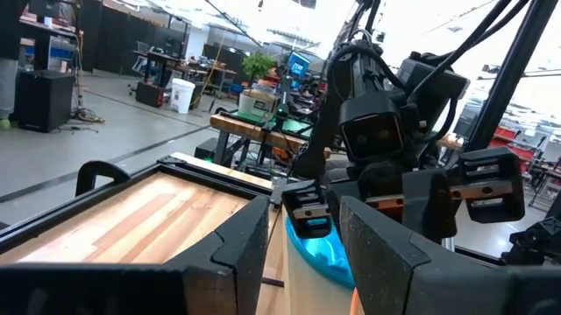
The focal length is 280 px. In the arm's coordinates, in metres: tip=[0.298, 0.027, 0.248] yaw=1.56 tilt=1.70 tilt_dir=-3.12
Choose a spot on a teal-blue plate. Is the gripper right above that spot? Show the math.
Teal-blue plate: at (320, 254)
Spot straight below the gripper: below the picture
Error right in the picture ~ 0.055 m
Error up in the picture ~ 0.149 m
Picture right, in the arm's axes = (cos(yaw), sin(yaw)) = (cos(1.56), sin(1.56)) = (0.011, 1.000)
Picture up, in the arm's axes = (-sin(yaw), cos(yaw)) = (-1.000, 0.011)
Move = error right * picture right + error up * picture up = 0.055 * (0.011, 1.000) + 0.149 * (-1.000, 0.011) = (-0.148, 0.057) m
New position = tip + move = (0.298, 0.027) + (-0.148, 0.057) = (0.150, 0.084) m
Length of the move = sqrt((-0.148)**2 + 0.057**2) = 0.159 m
Lined up (within 0.02 m)? 0.159 >= 0.02, so no
